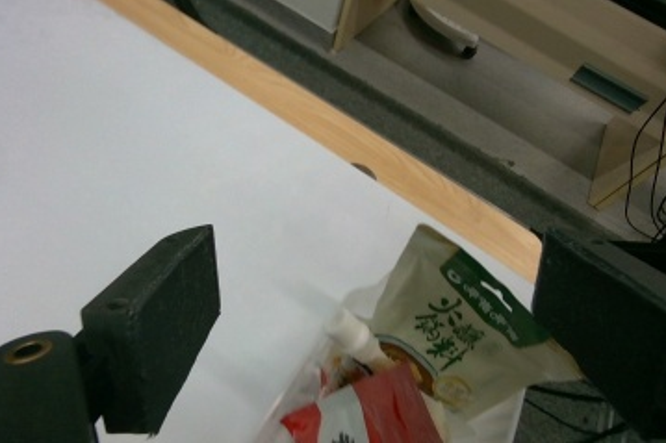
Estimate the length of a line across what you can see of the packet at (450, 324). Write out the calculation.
Real span: about 12.3 cm
Endpoints: (395, 266), (515, 392)
Span in pixels = sqrt((515 - 395)^2 + (392 - 266)^2) = 174 px
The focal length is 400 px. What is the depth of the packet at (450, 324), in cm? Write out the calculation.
Distance from the camera = focal length * real span / span in pixels = 400 * 12.3 / 174 = 28.3 cm
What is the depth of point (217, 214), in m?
0.405
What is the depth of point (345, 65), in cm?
157.3
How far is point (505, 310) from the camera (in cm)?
25.2
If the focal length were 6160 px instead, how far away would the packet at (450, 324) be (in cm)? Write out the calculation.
Distance from the camera = focal length * real span / span in pixels = 6160 * 12.3 / 174 = 435.4 cm
